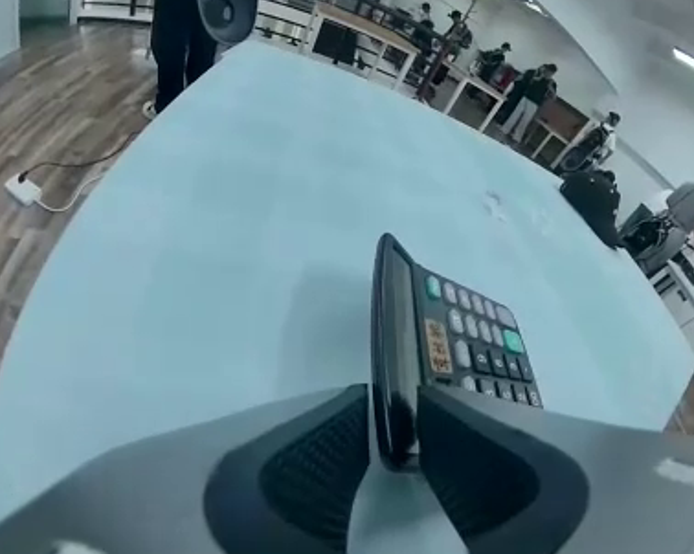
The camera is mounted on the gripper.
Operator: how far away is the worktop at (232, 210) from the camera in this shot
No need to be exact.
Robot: Approx. 0.20 metres
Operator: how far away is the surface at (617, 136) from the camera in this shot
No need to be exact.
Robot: Approx. 3.20 metres
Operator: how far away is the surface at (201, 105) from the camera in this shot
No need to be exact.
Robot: Approx. 0.26 metres
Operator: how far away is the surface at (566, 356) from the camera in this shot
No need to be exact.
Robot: Approx. 0.23 metres
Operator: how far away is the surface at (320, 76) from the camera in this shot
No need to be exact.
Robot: Approx. 0.47 metres
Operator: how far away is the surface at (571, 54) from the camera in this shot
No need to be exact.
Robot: Approx. 3.35 metres
